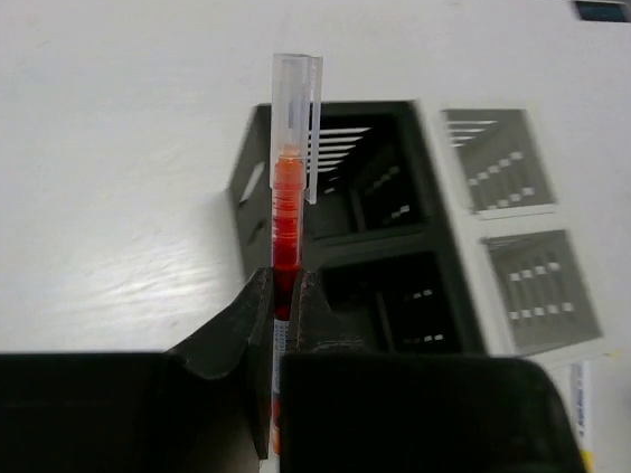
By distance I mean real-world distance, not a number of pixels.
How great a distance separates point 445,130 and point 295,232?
19.3cm

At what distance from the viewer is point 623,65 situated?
60.3 centimetres

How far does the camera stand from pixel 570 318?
0.310m

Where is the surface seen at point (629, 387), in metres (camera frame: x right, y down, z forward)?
(0.316, 0.152, 0.448)

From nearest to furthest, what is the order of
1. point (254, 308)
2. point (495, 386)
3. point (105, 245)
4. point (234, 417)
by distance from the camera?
point (495, 386) < point (234, 417) < point (254, 308) < point (105, 245)

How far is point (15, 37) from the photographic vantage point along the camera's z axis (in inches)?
13.85

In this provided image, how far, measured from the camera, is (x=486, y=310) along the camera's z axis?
26.5cm

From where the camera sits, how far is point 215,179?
1.220 ft

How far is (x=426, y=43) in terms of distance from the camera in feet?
1.634

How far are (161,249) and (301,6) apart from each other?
0.297m

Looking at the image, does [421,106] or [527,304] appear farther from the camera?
[527,304]

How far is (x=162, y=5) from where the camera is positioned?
0.405 metres

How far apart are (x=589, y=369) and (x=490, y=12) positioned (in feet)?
1.408

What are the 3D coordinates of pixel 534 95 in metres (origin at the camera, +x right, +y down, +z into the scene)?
(0.262, -0.169, 0.528)

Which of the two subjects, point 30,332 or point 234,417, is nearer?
point 234,417

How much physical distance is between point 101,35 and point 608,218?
1.843 feet

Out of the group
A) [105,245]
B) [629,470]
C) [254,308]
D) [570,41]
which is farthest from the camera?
[570,41]

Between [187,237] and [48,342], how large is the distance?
12.2 centimetres

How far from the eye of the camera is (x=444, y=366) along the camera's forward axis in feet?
0.111

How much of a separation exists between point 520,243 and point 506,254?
27 millimetres

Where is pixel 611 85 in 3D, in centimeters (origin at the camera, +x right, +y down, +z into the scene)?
(39.0, -19.9, 58.2)

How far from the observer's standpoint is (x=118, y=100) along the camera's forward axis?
36.5 centimetres

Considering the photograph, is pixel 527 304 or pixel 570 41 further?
pixel 570 41
